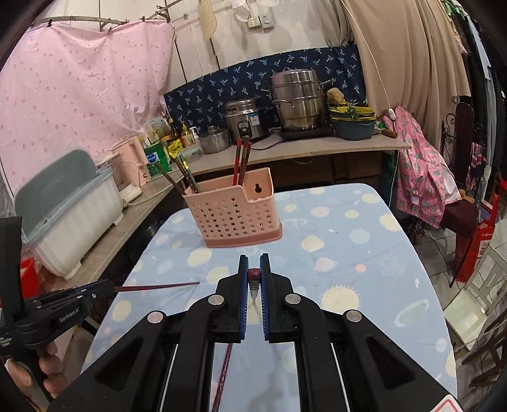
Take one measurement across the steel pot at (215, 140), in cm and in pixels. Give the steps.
Actual span ≈ 17.7 cm
Edges: (200, 142), (230, 135)
Apparent span = √((230 - 200)² + (142 - 135)²) = 31 px
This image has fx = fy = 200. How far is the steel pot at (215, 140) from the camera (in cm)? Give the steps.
Depth = focal length · actual span / apparent span = 200 · 17.7 / 31 = 114.2 cm
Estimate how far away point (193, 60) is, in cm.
110.9
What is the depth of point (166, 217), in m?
0.89
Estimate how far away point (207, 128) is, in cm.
138.7
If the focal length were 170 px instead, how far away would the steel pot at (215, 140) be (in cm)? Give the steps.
Depth = focal length · actual span / apparent span = 170 · 17.7 / 31 = 97.1 cm
